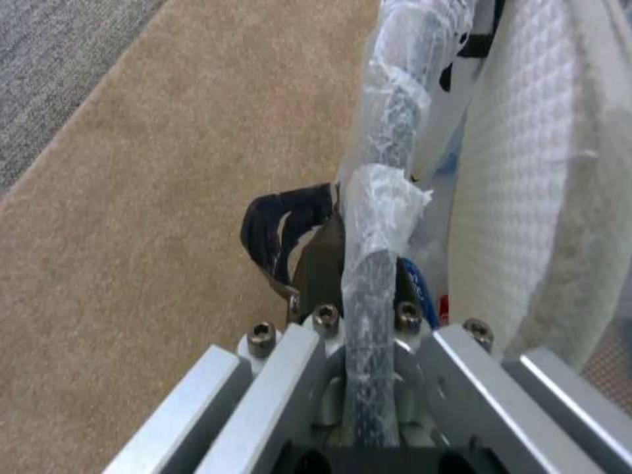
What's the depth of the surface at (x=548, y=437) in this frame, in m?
In camera coordinates, the surface at (x=548, y=437) has a depth of 0.062 metres.
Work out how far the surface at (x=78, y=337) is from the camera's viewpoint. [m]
Seen from the camera, the surface at (x=78, y=337) lies at a depth of 0.405 metres.
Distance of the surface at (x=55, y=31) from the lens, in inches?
The estimated depth of the surface at (x=55, y=31) from the camera is 21.3 inches.
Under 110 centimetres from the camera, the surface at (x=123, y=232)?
yes
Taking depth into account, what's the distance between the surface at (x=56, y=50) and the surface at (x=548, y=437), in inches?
Going straight from the surface at (x=56, y=50) to the surface at (x=548, y=437) covers 28.2 inches.
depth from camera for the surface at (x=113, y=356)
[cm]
The distance between the lens and the surface at (x=113, y=356) is 41.0 centimetres.
